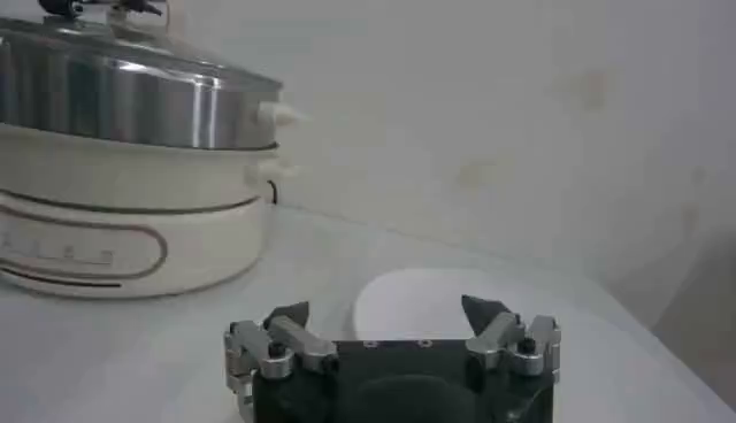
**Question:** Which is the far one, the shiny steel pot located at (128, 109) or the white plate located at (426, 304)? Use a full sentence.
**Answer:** Between the shiny steel pot located at (128, 109) and the white plate located at (426, 304), the greater distance from the camera belongs to the white plate.

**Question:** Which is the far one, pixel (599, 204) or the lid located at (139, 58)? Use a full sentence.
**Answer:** Between pixel (599, 204) and the lid located at (139, 58), the greater distance from the camera belongs to pixel (599, 204).

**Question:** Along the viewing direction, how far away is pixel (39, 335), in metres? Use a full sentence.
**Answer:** Along the camera's viewing axis, pixel (39, 335) is 0.298 metres out.

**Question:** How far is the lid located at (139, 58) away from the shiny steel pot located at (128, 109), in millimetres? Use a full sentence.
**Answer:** The direct distance between the lid located at (139, 58) and the shiny steel pot located at (128, 109) works out to 42 millimetres.

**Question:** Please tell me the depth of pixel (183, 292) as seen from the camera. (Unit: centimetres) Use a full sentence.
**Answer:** Relative to the camera, pixel (183, 292) sits at a depth of 39.6 centimetres.

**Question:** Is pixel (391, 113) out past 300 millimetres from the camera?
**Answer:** Yes

